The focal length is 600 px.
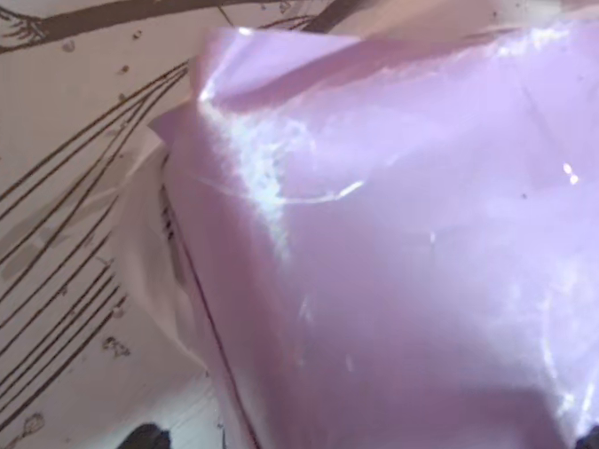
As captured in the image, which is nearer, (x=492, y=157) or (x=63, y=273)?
(x=492, y=157)

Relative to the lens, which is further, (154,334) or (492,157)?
(154,334)

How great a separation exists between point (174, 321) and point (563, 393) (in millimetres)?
89

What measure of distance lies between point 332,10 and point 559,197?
0.100 meters

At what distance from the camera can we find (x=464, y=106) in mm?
92

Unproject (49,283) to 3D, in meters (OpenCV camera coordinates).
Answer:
(-0.055, 0.011, 0.146)

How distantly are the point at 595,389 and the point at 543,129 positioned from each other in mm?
41

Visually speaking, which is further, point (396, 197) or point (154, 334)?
point (154, 334)

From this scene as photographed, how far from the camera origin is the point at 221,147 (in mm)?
83

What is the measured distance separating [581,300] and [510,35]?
44 millimetres

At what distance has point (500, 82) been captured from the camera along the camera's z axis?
9.4 centimetres

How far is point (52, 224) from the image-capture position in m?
0.147

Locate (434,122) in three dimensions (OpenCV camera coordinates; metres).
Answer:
(0.021, -0.015, 0.091)

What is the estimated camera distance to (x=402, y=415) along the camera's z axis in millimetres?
89

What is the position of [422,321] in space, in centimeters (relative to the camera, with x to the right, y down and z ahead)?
(1.9, 1.3, 9.0)

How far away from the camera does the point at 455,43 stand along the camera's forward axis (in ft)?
0.309

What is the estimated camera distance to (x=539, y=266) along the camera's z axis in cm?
9.6

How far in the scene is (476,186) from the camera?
0.093 m

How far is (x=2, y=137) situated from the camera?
144 millimetres

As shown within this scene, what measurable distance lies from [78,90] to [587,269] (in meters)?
0.120

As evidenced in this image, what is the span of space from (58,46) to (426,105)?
0.099m
